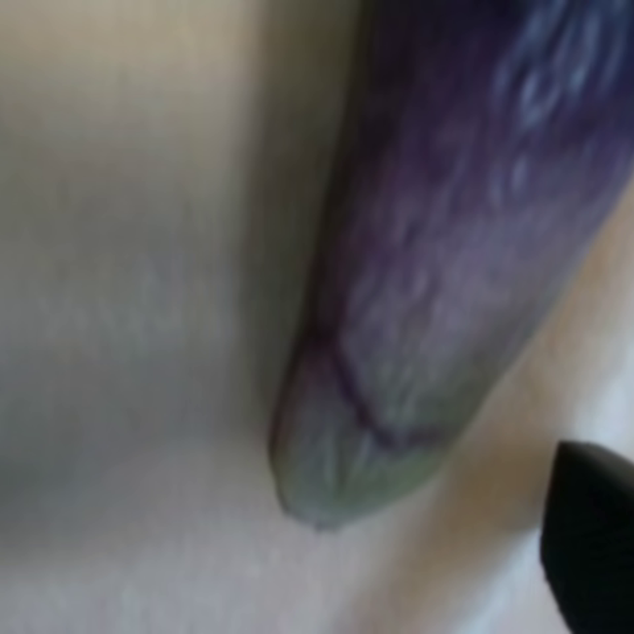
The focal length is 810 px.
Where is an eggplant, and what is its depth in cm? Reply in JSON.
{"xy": [502, 122], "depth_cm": 8.4}
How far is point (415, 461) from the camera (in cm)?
10.9
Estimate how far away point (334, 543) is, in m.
0.131
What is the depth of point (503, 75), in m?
0.082
